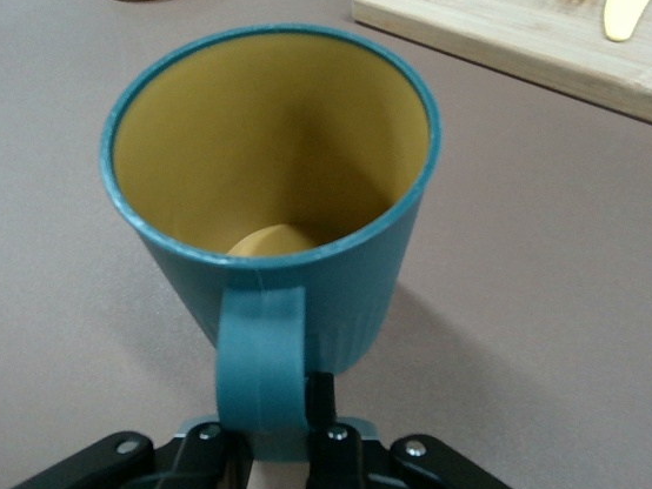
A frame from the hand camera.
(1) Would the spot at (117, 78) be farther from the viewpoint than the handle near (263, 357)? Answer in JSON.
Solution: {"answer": true}
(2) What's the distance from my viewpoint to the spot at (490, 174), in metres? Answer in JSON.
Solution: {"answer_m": 0.227}
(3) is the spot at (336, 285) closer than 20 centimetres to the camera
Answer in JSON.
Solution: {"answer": true}
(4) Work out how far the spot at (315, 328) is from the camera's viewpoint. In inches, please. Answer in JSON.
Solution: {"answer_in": 4.9}
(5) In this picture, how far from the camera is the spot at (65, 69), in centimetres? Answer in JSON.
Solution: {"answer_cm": 32.0}
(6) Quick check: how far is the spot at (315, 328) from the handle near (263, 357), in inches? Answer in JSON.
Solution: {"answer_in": 1.1}
